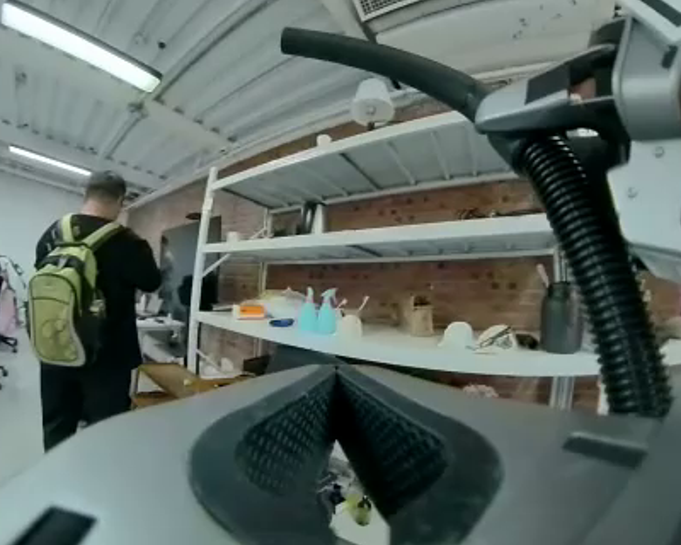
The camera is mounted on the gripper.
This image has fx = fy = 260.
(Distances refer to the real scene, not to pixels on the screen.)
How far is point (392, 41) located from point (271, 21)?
Straight line: 85.2 centimeters.
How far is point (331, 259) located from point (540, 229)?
Straight line: 126.3 centimeters.
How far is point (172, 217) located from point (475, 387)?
Straight line: 386.0 centimeters.
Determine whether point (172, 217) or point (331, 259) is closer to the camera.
Point (331, 259) is nearer.
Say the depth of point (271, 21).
Approximately 120.2 centimeters.
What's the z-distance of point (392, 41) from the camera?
Roughly 109.9 centimeters.
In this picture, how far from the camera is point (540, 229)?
It's roughly 66.0 centimeters from the lens.
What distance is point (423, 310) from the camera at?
It's about 111.1 centimeters away.
